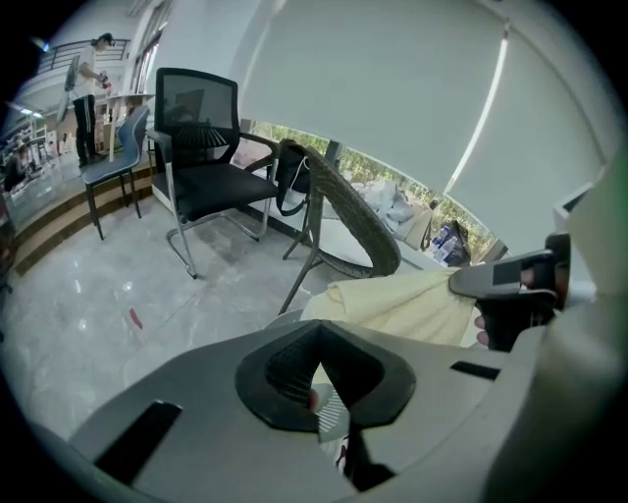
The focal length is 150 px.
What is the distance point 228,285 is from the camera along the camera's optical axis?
657mm

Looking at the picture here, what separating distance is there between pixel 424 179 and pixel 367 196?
44.0 cm

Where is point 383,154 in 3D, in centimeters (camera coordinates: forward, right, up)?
(78.7, 40.8, 60.4)

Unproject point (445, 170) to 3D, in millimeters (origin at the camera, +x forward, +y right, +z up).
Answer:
(685, 803, 506)

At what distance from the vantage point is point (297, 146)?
29.15 inches

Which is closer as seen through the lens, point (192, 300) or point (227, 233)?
point (192, 300)

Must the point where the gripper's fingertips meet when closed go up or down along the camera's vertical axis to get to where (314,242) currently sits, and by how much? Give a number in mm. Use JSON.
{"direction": "up", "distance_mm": 82}

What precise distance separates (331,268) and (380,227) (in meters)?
0.74

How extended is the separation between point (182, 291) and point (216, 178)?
54.9 centimetres

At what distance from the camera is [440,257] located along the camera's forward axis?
79.4cm

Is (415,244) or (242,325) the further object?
(415,244)

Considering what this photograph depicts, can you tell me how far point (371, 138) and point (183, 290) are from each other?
1328 millimetres

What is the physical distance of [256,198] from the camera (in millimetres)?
604

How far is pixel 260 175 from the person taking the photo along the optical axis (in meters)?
0.83

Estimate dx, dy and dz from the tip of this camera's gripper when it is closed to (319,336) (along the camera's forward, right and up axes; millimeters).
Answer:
(-14, -7, -7)

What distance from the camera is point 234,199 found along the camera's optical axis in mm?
495

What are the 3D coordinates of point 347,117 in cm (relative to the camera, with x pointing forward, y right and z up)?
(73.6, 18.8, 84.5)

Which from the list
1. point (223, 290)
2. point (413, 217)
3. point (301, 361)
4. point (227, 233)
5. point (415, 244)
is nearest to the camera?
point (301, 361)

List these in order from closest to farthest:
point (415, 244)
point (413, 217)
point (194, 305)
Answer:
point (194, 305)
point (413, 217)
point (415, 244)

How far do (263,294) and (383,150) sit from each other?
3.558ft

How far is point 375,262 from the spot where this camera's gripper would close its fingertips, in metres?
0.32

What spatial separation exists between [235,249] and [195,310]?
1.440ft

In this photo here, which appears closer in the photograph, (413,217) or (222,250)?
(413,217)

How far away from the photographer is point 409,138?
682mm

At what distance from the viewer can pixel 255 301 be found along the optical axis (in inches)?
25.82

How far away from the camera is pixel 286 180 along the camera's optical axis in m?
0.79

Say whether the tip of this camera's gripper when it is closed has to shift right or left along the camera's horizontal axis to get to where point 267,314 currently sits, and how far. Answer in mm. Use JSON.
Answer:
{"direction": "left", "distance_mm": 240}
